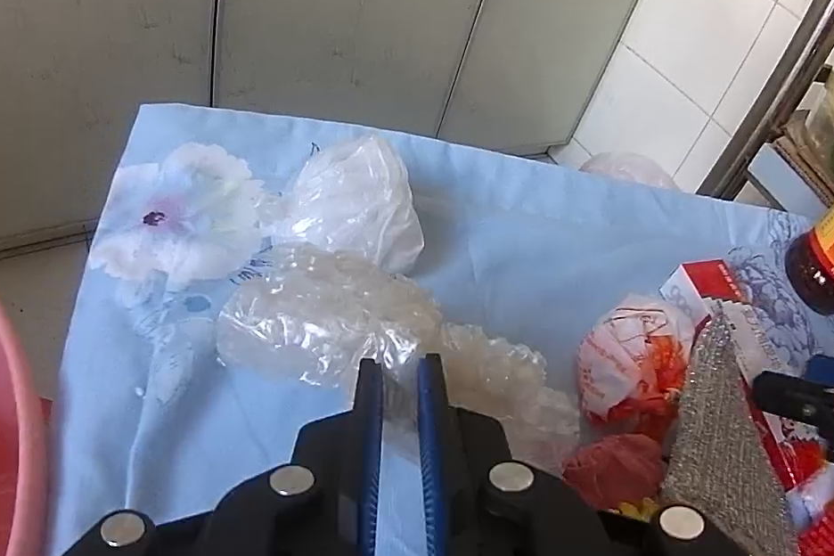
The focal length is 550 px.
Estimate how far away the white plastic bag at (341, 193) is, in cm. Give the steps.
Real span ~ 5.3 cm
Endpoints: (291, 181), (417, 213)
Span in pixels = sqrt((417 - 291)**2 + (213 - 181)**2) = 130 px
Distance = focal length * real span / span in pixels = 550 * 5.3 / 130 = 22.4 cm
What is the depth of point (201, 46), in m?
0.624
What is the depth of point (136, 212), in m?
0.228
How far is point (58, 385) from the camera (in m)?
0.167
